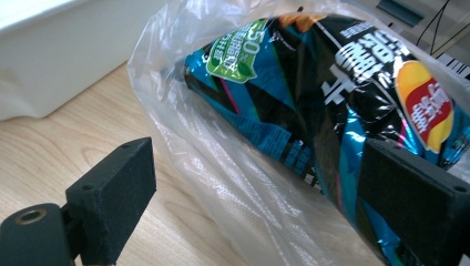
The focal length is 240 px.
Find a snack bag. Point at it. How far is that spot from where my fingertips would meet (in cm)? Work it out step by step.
Where the fingertips would meet: pixel (253, 151), depth ≈ 11.2 cm
Snack bag: pixel (312, 80), depth ≈ 16.0 cm
Forward = object depth - fingertip depth = 16.0 - 11.2 = 4.8 cm
Right of the fingertips ≈ 4.3 cm
Down from the fingertips ≈ -4.4 cm
Distance = √(forward² + right² + down²) = √(4.8² + 4.3² + (-4.4)²) = 7.8 cm
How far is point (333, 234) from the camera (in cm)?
18.2
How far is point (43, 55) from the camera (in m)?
0.137
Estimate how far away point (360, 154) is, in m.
0.126
